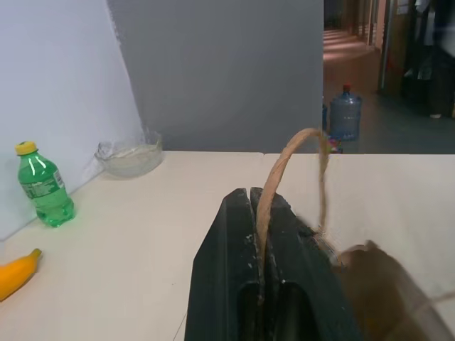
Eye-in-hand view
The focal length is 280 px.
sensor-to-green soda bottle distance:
49.2cm.
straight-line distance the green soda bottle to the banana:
15.6cm.
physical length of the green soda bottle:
16.0cm.
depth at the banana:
39.0cm.
